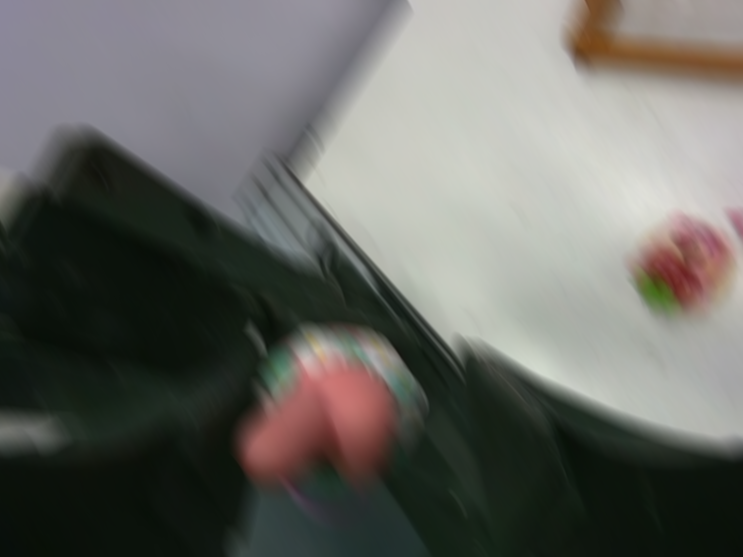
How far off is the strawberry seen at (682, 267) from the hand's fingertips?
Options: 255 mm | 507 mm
255 mm
